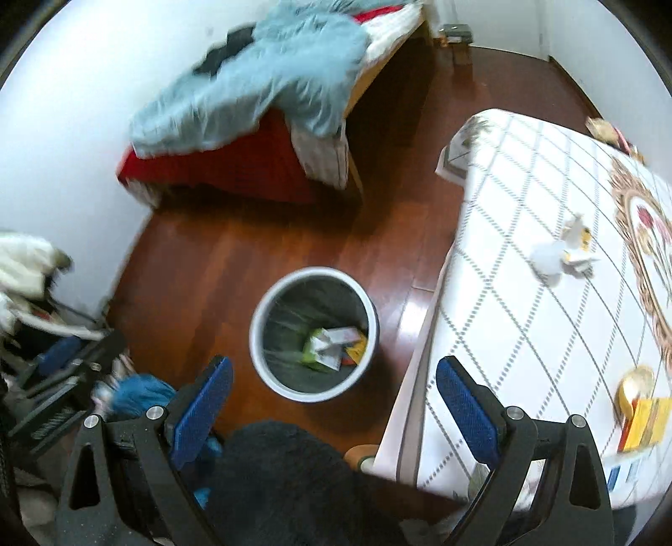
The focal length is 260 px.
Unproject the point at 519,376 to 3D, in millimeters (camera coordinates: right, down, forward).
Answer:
(168, 83, 180)

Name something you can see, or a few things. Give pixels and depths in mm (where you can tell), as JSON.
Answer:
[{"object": "table", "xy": [504, 336], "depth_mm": 200}, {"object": "yellow packet", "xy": [645, 424]}]

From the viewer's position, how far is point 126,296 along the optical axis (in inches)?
49.15

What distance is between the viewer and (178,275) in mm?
1098

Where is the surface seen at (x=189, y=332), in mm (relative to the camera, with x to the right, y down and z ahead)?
(-588, 195, 929)

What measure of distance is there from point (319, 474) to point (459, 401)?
0.20 meters

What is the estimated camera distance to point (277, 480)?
195mm

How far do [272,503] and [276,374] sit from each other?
11.91 inches

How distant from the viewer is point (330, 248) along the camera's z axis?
2.773 feet

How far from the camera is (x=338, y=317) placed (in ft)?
1.98

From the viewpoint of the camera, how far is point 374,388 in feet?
2.06

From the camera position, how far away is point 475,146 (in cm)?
30.4

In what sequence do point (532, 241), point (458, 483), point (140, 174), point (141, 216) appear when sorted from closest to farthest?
point (458, 483), point (532, 241), point (140, 174), point (141, 216)

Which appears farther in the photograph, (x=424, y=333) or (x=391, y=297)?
(x=391, y=297)

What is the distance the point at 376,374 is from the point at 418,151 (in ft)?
2.73

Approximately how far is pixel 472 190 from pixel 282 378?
0.45 m

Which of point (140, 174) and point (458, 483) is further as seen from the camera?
point (140, 174)

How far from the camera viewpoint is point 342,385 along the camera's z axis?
1.294ft
